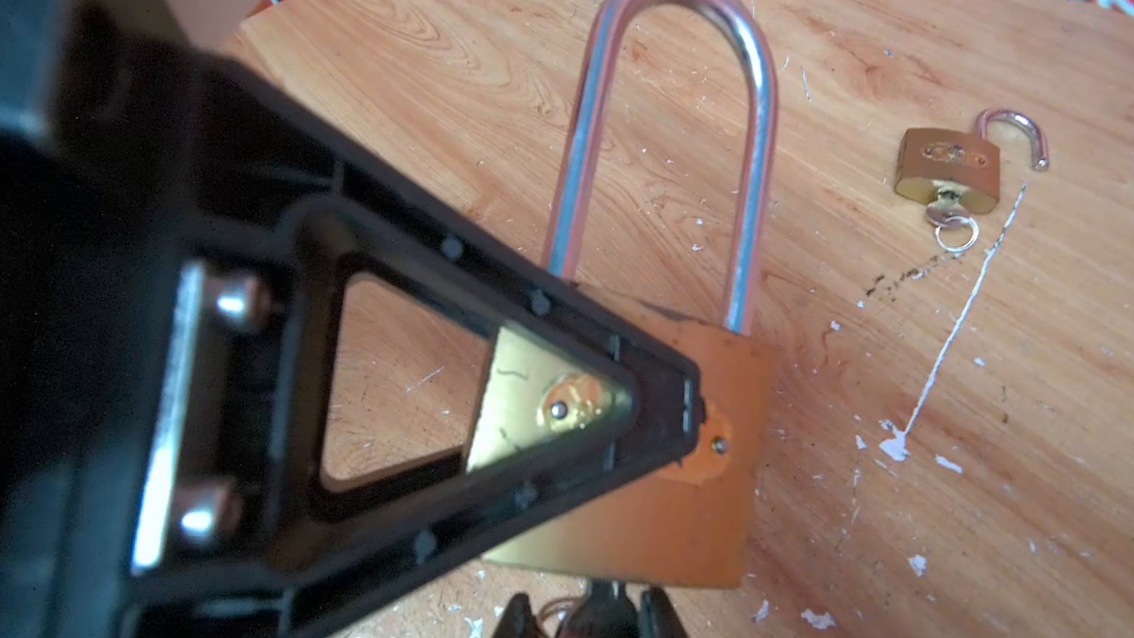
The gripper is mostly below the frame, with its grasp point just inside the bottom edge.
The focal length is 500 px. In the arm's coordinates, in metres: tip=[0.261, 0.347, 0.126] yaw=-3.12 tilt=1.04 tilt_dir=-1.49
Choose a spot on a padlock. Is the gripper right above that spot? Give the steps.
Padlock: pixel (666, 529)
Spot straight below the gripper: (587, 620)
Offset right in the image ≈ 0.017 m
Offset up in the image ≈ 0.014 m
Image right, in the arm's axes = (cos(yaw), sin(yaw)) = (cos(-3.12), sin(-3.12)) = (-1.000, -0.022)
Image up, in the arm's axes = (-sin(yaw), cos(yaw)) = (0.022, -1.000)
Move = offset right × image right + offset up × image up = 0.017 × (-1.000, -0.022) + 0.014 × (0.022, -1.000) = (-0.017, -0.014) m
Goal = tip + move = (0.261, 0.347) + (-0.017, -0.014) = (0.244, 0.333) m
Length of the move = √((-0.017)² + (-0.014)²) = 0.022 m
Lined up (within 0.02 m)? 0.022 ≥ 0.02, so no
